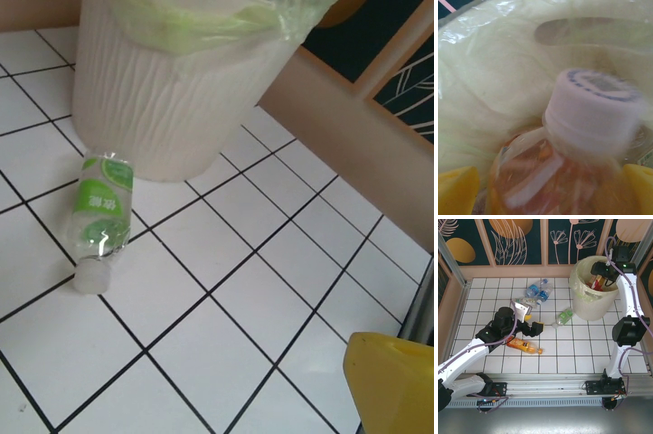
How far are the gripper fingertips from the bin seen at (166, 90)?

From the fingertips, the distance to the bin seen at (166, 90) comes to 304 millimeters.

